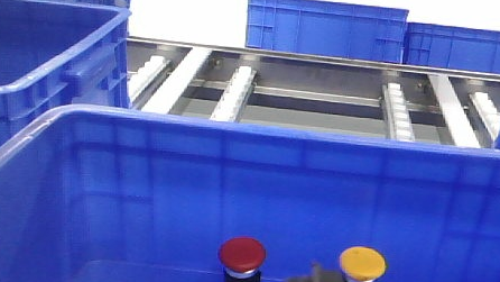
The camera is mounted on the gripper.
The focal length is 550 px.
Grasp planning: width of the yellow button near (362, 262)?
It measures about 3.6cm.
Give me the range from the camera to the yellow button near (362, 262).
Estimated at 43.7cm.
